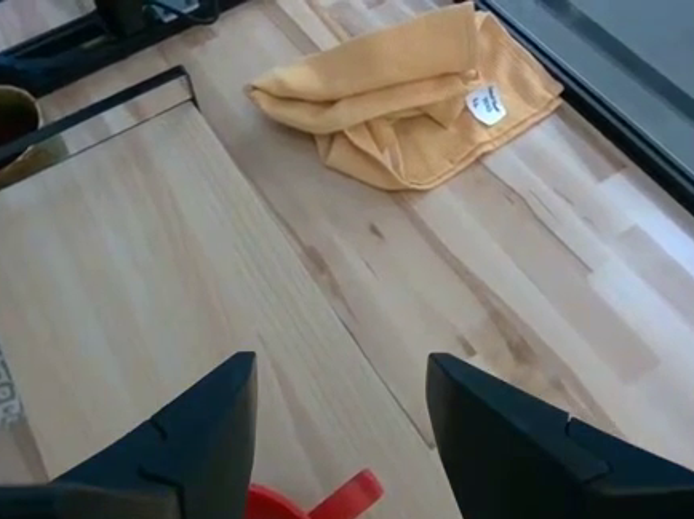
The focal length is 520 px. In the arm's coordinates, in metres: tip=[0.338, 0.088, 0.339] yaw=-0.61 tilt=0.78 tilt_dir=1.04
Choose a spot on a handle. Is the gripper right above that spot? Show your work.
Handle: pixel (360, 492)
Going straight down, the gripper lands at: (353, 464)
Error right in the image: about 0.002 m
Error up in the image: about -0.019 m
Image right, in the arm's axes = (cos(yaw), sin(yaw)) = (cos(-0.61), sin(-0.61)) = (0.820, -0.573)
Image up, in the arm's axes = (-sin(yaw), cos(yaw)) = (0.573, 0.820)
Move = error right * image right + error up * image up = 0.002 * (0.820, -0.573) + (-0.019) * (0.573, 0.820) = (-0.009, -0.017) m
Target = tip + move = (0.338, 0.088) + (-0.009, -0.017) = (0.329, 0.071) m
Distance to move = sqrt((-0.009)^2 + (-0.017)^2) = 0.019 m
Lined up (within 0.02 m)? 0.019 < 0.02, so yes
